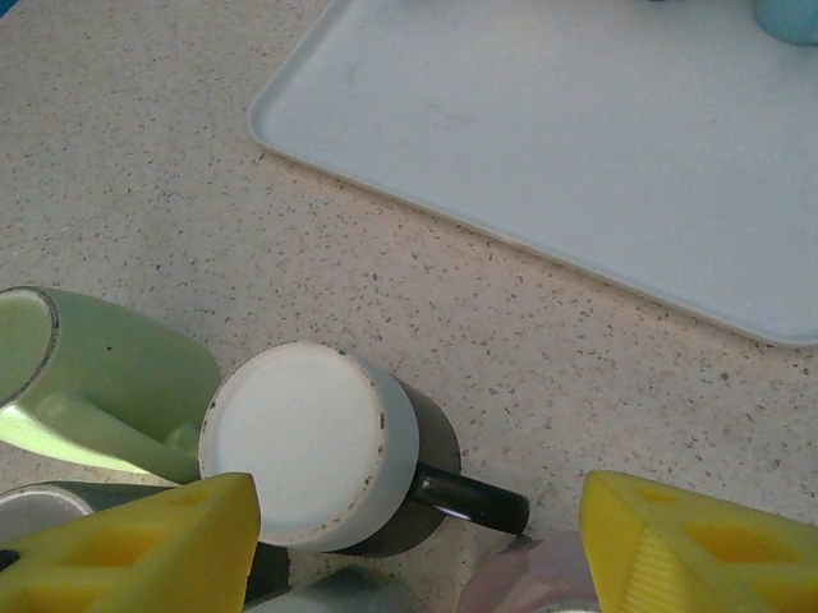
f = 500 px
Consider two statements: the handle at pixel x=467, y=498 is to the right of the green mug, and the handle is to the left of the green mug. Which statement fails, the first claim or the second claim?
the second claim
Would the green mug have a smaller row number than the handle in an image array where row 0 is the top?
yes
If the green mug is tapped gently on its right side as the camera sees it, so it shifts a bit, are the handle and the green mug closer together or further apart afterwards?
further apart
